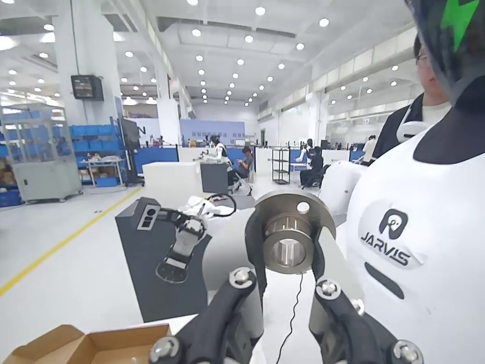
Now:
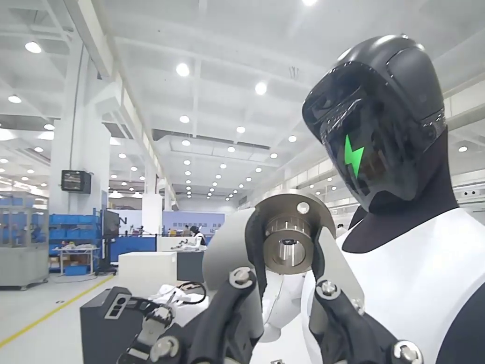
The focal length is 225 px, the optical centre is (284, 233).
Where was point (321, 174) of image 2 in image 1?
[356, 72]
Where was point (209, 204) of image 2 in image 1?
[227, 110]
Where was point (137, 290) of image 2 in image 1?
[165, 201]
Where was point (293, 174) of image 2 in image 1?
[323, 71]
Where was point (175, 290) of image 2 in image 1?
[204, 202]
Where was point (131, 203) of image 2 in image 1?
[146, 110]
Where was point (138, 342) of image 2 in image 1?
[174, 252]
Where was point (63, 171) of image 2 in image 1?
[73, 77]
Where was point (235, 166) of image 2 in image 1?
[255, 61]
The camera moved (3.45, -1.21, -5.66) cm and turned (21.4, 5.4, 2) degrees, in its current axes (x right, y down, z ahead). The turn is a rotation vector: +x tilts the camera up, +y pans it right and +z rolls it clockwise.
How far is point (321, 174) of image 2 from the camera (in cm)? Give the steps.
In image 1: (356, 72)
Lens distortion: too large to triangulate
Estimated depth ≈ 841.1 cm
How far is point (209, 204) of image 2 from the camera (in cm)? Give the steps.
In image 1: (227, 110)
Lens distortion: small
With the camera's turn undone = (227, 110) rotated by (-21.4, -5.4, -2) degrees = (209, 205)
Shift in y = 205 - 204 = 1 px, too small to triangulate
Estimated depth ≈ 824.0 cm
